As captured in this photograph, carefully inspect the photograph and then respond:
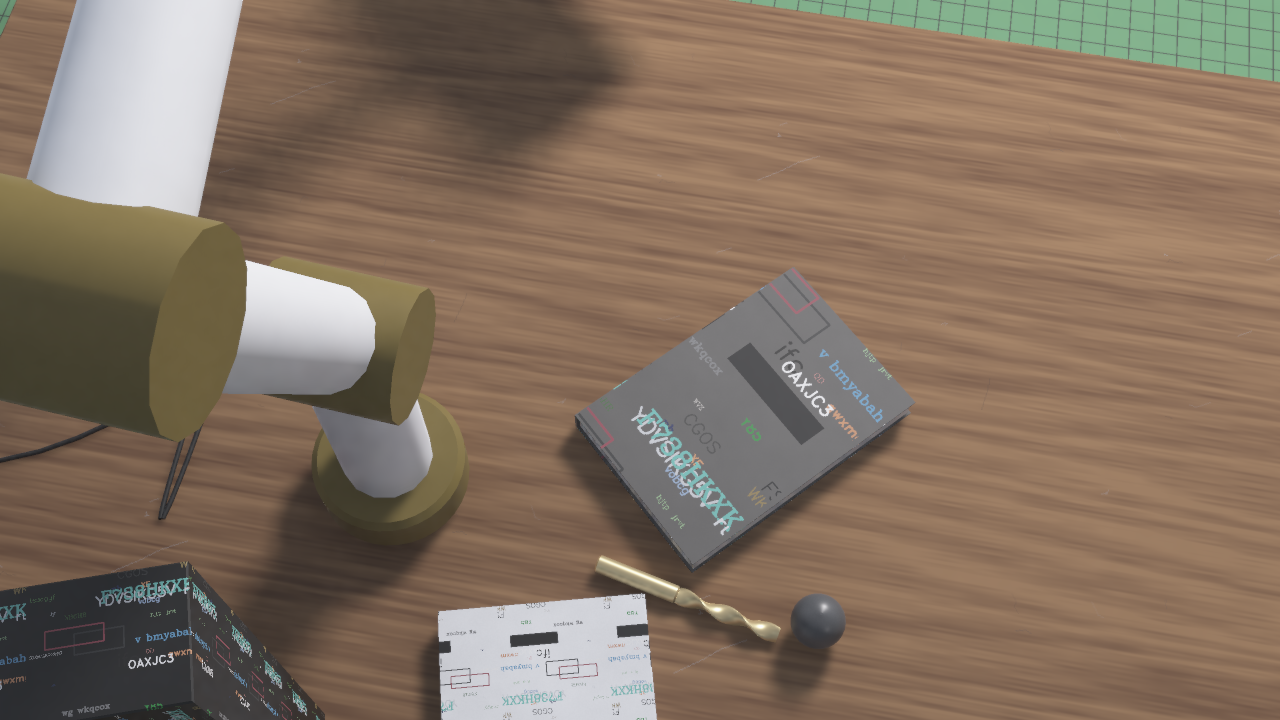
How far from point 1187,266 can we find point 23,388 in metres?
0.784

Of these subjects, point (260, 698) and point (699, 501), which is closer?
point (260, 698)

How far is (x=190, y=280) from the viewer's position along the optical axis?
453mm

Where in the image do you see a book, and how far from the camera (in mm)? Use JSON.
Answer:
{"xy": [743, 417], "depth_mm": 931}

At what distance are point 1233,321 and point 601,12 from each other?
0.490 m

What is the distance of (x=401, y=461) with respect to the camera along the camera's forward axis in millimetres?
848

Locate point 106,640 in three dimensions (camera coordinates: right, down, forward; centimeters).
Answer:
(-21.0, 11.0, 58.2)

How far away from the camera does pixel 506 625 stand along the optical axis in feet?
2.872

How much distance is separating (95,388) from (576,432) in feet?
1.696

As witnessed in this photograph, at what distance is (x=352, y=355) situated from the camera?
68.5 centimetres

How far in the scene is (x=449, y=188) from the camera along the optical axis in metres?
1.021

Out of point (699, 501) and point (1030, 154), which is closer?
point (699, 501)

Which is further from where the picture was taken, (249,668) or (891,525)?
(891,525)

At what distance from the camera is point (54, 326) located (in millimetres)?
439

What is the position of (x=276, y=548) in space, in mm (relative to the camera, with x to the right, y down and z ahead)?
(-223, 116, 911)

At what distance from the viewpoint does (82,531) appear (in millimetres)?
915

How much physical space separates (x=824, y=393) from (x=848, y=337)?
43 millimetres

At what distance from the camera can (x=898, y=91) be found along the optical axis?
105.8 cm
